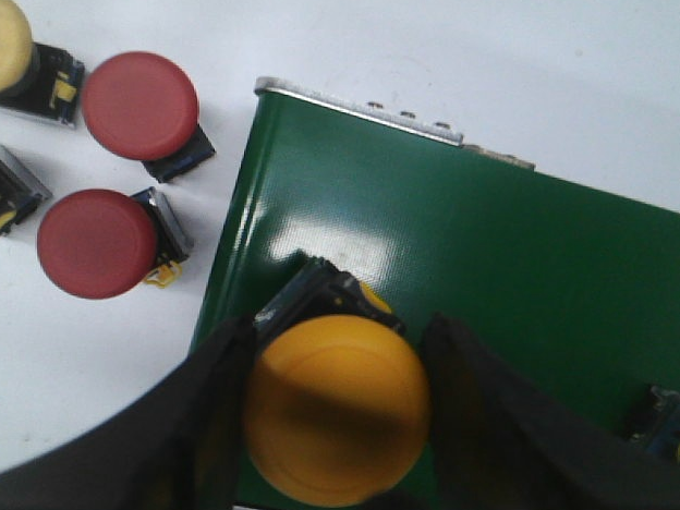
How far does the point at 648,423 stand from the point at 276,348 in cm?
17.8

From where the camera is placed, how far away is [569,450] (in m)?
0.071

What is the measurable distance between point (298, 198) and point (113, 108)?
7.0 cm

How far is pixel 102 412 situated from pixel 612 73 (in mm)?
316

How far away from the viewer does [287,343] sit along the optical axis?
11.6 cm

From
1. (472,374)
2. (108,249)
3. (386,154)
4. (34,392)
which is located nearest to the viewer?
(472,374)

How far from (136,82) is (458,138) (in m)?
0.119

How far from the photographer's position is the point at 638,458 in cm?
7.0

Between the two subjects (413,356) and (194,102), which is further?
(194,102)

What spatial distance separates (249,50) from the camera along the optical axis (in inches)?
10.21

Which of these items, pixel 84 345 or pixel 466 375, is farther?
pixel 84 345

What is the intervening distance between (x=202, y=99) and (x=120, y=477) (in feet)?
0.728

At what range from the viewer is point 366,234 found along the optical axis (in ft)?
0.665

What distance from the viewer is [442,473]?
11.3cm

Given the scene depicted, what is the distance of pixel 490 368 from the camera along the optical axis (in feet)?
0.320

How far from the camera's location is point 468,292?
0.691 ft

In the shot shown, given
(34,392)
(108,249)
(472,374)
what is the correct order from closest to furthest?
1. (472,374)
2. (108,249)
3. (34,392)

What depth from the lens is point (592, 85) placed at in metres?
0.290

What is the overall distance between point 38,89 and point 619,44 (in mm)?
290

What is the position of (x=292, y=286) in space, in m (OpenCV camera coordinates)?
(-0.014, 0.009, 0.158)

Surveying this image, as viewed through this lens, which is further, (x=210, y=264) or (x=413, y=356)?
(x=210, y=264)

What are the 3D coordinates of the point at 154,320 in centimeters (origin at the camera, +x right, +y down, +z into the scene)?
(-8.9, 3.1, 25.8)

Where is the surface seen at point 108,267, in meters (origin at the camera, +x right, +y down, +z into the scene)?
(-0.078, 0.004, 0.182)
